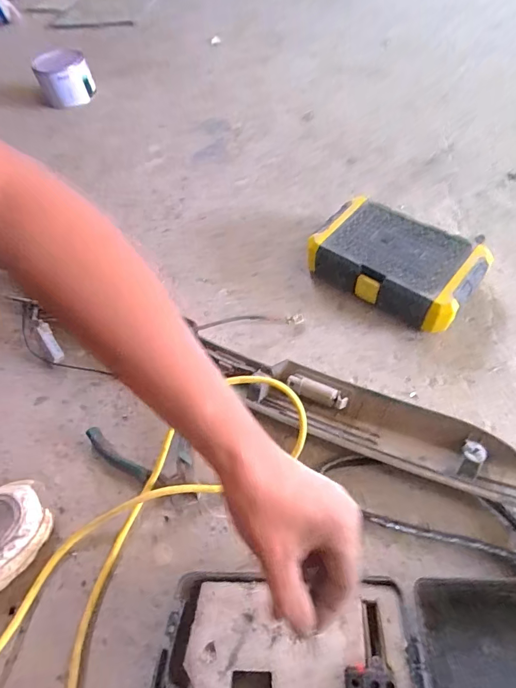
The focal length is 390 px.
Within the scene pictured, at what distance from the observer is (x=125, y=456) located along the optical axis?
495 mm

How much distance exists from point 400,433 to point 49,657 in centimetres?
43.7

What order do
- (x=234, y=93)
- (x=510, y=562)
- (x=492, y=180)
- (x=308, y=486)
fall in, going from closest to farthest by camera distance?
(x=308, y=486) < (x=510, y=562) < (x=492, y=180) < (x=234, y=93)

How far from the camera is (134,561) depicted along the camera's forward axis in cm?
43.0

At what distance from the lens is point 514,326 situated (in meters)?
0.550

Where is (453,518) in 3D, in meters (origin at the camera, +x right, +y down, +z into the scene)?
(0.212, 0.189, 0.422)

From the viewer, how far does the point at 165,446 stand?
45.4 centimetres

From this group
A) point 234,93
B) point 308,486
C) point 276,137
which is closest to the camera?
point 308,486

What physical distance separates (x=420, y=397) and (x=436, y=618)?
0.779 feet

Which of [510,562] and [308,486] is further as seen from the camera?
[510,562]

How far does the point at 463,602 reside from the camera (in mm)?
366

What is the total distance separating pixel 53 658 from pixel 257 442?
0.351 meters

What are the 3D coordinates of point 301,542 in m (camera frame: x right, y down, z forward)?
(0.027, 0.125, 0.245)

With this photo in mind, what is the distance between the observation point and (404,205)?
0.720m

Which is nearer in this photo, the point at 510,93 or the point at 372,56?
the point at 510,93

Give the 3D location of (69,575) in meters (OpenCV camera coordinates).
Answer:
(-0.207, 0.255, 0.428)

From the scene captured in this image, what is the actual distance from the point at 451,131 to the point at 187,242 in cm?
61.0

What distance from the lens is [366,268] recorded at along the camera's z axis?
1.830ft

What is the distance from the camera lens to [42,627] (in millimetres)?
407

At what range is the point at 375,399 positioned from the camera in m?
0.465

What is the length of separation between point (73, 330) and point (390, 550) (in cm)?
38.1

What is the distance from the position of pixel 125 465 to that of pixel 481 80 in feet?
3.807
